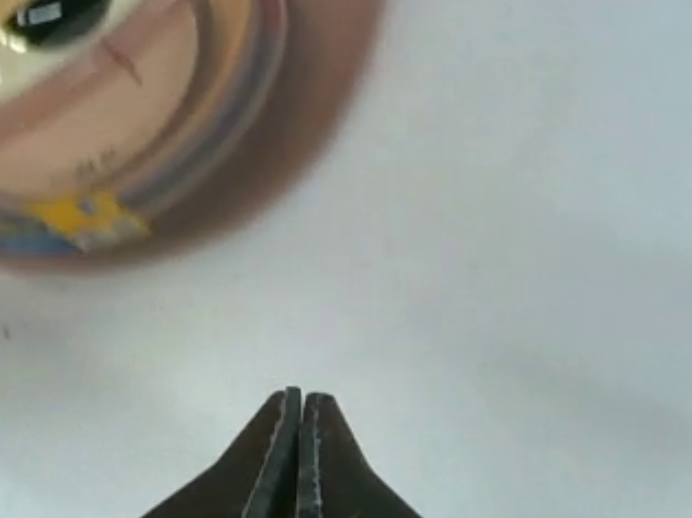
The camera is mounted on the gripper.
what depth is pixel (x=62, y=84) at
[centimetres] Pixel (x=62, y=84) sits about 32.6cm away.
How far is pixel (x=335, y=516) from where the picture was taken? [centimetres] Roughly 8.9cm from the viewpoint.
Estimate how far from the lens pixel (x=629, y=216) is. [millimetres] The depth is 387mm.
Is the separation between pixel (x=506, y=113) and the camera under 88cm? yes
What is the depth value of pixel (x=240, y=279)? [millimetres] Estimated at 452mm.
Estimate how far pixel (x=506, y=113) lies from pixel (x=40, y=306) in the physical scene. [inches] My estimate is 11.1in.
